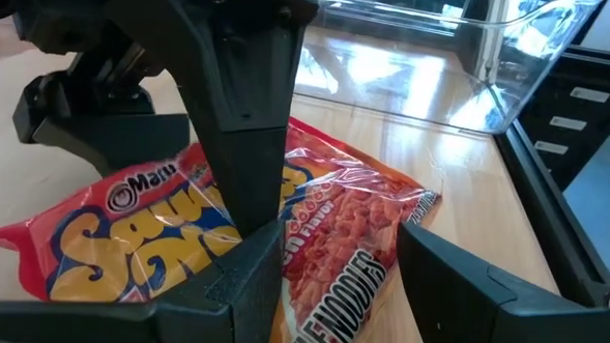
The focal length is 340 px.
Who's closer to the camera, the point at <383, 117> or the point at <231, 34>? the point at <231, 34>
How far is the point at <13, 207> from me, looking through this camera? 15.2 centimeters
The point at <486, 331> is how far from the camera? 6.0 centimeters
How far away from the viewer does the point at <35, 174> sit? 17.0 centimeters
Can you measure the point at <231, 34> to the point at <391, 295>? 11.2 centimeters
